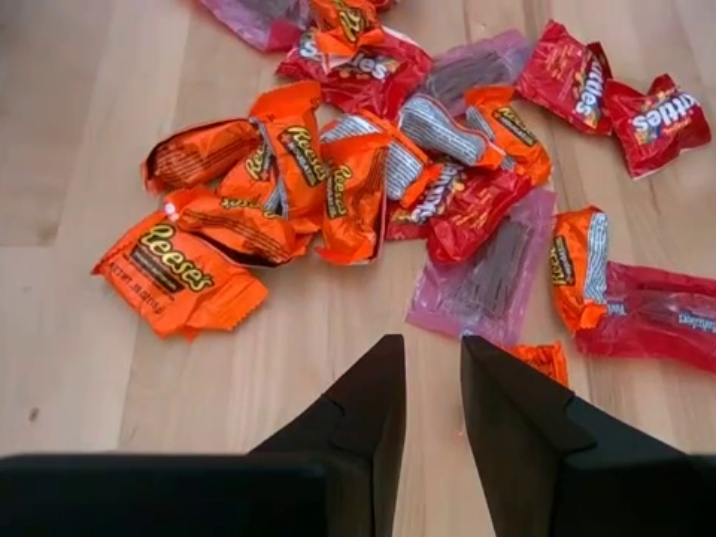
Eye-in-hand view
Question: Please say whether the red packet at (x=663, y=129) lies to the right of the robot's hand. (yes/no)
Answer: Yes

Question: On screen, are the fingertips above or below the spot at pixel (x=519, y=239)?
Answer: Below

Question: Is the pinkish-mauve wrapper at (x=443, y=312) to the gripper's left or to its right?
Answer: Right

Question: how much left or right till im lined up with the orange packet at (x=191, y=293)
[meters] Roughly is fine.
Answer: 0.11 m left

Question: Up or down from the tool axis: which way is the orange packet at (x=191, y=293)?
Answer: Down

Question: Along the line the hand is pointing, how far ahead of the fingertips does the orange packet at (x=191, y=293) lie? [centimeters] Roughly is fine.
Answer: Around 12 cm

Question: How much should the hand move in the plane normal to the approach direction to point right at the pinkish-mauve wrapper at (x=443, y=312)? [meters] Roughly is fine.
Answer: 0.02 m right; 0.05 m down

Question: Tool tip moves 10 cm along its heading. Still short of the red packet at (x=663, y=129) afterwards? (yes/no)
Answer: Yes

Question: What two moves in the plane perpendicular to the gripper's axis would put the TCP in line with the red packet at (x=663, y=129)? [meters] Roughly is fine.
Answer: 0.17 m right; 0.04 m up

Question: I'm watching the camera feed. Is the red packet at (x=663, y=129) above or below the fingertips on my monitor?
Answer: Above

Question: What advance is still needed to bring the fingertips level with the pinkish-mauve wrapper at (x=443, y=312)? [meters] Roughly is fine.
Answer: Around 0.14 m

